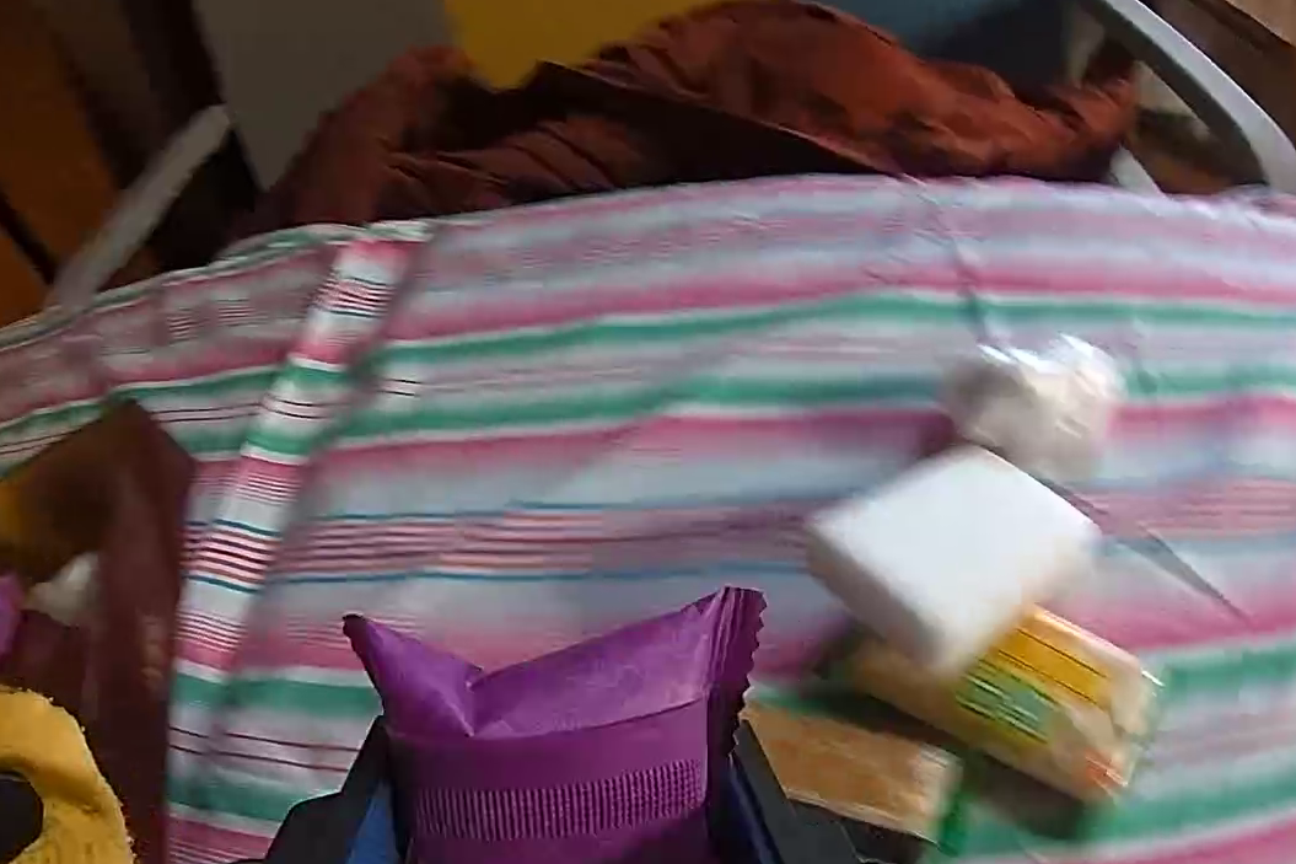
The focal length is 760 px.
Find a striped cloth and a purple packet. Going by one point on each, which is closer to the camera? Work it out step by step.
Striped cloth: pixel (808, 365), depth ≈ 30.0 cm
Purple packet: pixel (563, 761), depth ≈ 9.3 cm
Comparison: 9.3 < 30.0
Answer: purple packet
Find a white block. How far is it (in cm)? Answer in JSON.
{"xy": [951, 558], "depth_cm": 19.7}
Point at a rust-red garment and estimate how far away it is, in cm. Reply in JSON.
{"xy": [686, 108], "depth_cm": 43.8}
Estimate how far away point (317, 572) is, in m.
0.306
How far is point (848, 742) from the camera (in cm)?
20.1
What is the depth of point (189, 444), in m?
0.386
